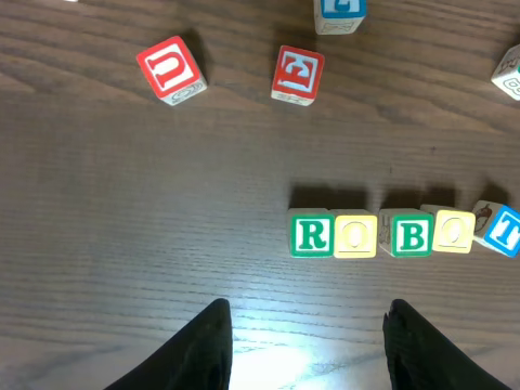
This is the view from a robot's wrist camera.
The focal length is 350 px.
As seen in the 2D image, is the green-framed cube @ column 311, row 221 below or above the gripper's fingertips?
The green-framed cube @ column 311, row 221 appears above the gripper's fingertips in the 2D image.

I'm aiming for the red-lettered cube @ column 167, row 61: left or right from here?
Left, as far as I can tell.

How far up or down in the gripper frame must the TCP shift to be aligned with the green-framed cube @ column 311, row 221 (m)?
The up/down move of the end effector in its own frame that lines it up with the green-framed cube @ column 311, row 221 is 0.05 metres down.

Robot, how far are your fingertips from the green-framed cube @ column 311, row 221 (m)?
The fingertips are 0.15 metres from the green-framed cube @ column 311, row 221.

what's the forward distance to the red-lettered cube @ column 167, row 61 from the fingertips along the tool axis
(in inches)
Estimated 6 inches.

